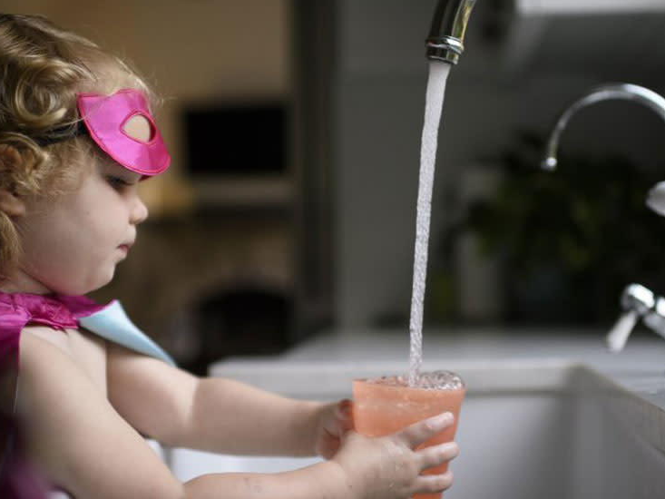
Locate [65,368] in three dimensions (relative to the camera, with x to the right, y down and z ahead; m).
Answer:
(-0.21, 0.10, 0.69)

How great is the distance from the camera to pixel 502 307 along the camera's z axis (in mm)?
2210

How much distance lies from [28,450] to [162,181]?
6.88 meters

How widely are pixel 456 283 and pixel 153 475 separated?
5.53ft

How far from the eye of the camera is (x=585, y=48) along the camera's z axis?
6.22 feet

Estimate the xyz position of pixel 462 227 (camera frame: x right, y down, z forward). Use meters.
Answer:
(0.32, -0.05, 2.07)

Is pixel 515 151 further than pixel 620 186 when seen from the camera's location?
Yes

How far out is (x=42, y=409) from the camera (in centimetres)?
66

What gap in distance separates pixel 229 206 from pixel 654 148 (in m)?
5.56

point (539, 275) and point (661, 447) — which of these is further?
point (539, 275)

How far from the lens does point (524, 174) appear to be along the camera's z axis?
200cm

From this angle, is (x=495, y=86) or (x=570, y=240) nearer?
(x=570, y=240)

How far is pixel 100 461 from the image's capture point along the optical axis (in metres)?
0.64

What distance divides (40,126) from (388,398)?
409 millimetres

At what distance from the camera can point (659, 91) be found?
2.12 metres

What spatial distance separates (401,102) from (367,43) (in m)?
0.20

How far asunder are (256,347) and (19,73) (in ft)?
16.6

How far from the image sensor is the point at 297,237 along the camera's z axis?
2832 mm

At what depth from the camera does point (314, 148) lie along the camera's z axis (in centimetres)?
275

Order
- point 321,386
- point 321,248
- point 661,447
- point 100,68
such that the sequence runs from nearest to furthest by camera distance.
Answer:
point 661,447 < point 100,68 < point 321,386 < point 321,248

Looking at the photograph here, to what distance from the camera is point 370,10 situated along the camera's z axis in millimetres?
2426

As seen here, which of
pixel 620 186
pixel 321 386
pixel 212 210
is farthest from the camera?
pixel 212 210

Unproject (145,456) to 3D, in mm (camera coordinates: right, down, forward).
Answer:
(-144, 160, 659)
